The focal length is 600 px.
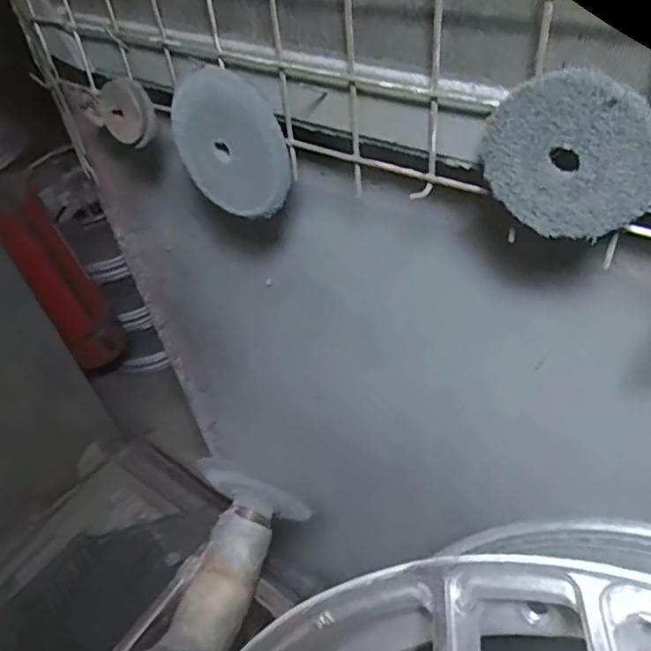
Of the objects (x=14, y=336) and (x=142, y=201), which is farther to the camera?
(x=14, y=336)

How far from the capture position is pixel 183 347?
849mm

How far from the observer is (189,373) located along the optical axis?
886 mm

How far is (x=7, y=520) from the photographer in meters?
1.396

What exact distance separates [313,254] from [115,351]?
46.27 inches

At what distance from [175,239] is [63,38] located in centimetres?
23.1

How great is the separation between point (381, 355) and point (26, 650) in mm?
1233

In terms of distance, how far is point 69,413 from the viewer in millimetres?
1580

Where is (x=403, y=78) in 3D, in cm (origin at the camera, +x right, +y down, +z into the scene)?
(4.5, -14.2, 34.2)

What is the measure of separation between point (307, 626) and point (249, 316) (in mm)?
409

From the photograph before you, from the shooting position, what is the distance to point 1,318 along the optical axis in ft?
4.242

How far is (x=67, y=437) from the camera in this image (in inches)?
62.50

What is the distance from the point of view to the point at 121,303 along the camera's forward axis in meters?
1.531

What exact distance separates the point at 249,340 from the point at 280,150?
374 millimetres

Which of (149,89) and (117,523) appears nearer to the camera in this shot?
(149,89)

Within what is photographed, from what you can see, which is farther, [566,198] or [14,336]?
[14,336]

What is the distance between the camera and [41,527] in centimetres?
143.7

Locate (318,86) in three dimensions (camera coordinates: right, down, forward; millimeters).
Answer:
(-4, -151, 377)

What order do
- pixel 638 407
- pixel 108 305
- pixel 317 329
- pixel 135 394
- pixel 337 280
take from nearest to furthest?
pixel 638 407
pixel 337 280
pixel 317 329
pixel 108 305
pixel 135 394

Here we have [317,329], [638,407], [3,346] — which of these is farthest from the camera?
[3,346]

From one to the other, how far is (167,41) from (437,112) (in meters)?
0.220

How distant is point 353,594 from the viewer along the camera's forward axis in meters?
0.338

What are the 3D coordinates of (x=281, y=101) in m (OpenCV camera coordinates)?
(-0.029, -0.150, 0.396)
